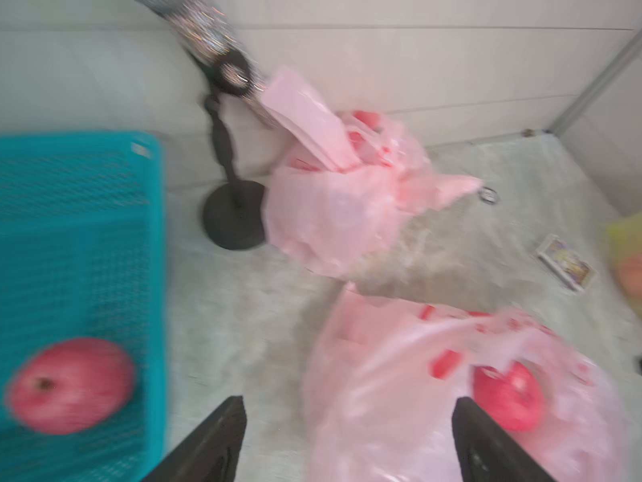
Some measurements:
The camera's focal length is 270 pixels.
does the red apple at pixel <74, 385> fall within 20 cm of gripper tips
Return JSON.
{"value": false}
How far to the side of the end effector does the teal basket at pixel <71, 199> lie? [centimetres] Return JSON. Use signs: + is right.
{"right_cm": -35.1}
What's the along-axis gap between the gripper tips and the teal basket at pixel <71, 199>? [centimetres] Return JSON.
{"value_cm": 26.6}
